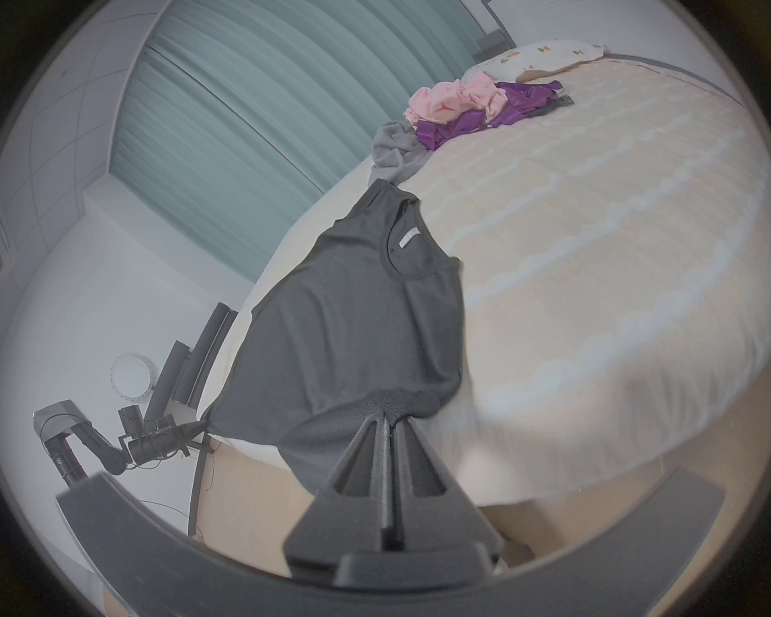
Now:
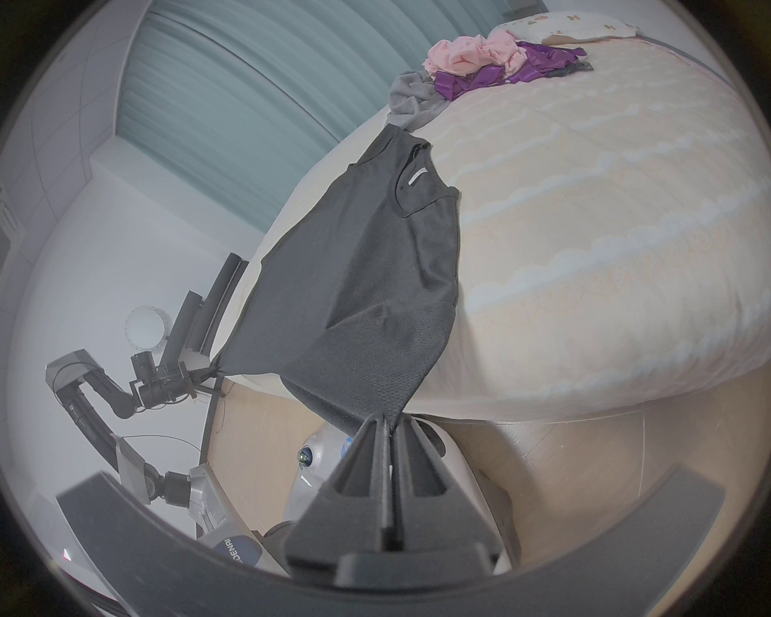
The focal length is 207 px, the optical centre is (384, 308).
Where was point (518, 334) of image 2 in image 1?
[546, 443]
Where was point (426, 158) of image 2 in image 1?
[416, 216]
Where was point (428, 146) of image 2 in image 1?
[416, 201]
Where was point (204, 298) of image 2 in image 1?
[191, 348]
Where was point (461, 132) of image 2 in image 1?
[450, 186]
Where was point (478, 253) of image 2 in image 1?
[492, 343]
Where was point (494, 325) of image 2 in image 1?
[518, 435]
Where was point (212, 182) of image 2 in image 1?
[201, 231]
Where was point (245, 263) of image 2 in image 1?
[233, 313]
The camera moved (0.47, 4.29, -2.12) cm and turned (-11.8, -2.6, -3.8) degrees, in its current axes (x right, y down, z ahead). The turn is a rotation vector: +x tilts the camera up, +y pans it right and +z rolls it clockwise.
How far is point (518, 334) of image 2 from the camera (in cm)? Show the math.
Same point in image 1: (546, 443)
Lens distortion: too large to triangulate
Depth by eye ≈ 11.0 cm
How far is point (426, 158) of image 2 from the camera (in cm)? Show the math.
Same point in image 1: (416, 216)
Lens distortion: too large to triangulate
Depth by eye ≈ 25.7 cm
